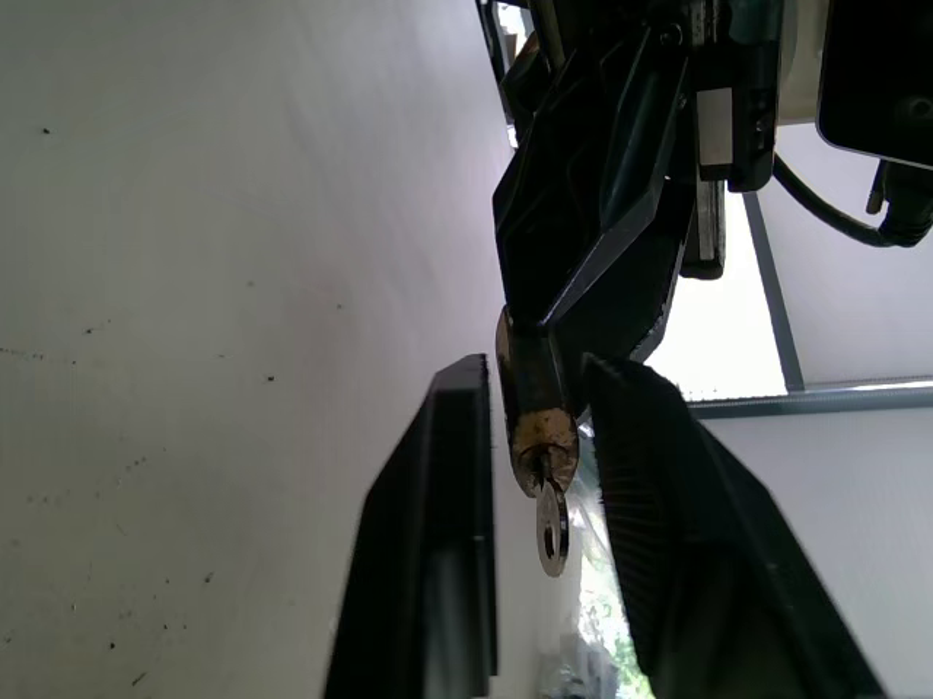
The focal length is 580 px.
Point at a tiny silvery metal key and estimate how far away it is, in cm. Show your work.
Pixel: (553, 529)
Edge pixels: (552, 482), (552, 575)
Span in pixels = 575 − 482 = 93 px
True span ≈ 1.5 cm
Depth = focal length × true span ÷ span in pixels = 580 × 1.5 ÷ 93 = 9.4 cm
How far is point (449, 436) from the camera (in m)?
0.07
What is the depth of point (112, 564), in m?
0.13
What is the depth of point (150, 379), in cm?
14.9
